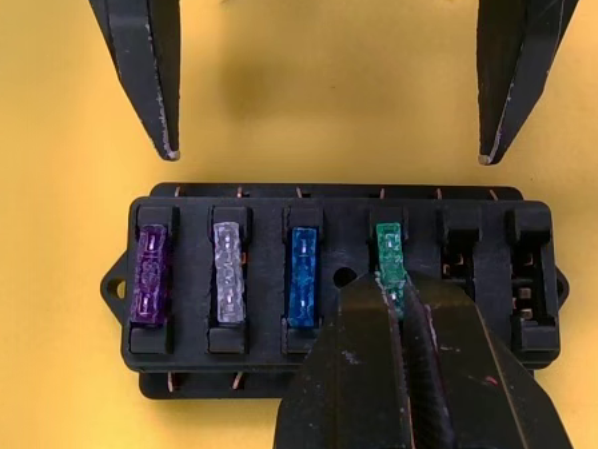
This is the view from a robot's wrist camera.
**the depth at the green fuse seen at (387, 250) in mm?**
106

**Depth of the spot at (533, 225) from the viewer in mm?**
108

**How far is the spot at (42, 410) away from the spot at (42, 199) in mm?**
51

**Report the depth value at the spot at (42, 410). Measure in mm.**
125

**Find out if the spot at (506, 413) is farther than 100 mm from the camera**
No.

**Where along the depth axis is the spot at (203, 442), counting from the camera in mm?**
121

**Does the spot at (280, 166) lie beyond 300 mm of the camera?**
No.

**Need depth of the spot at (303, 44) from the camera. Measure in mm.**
148

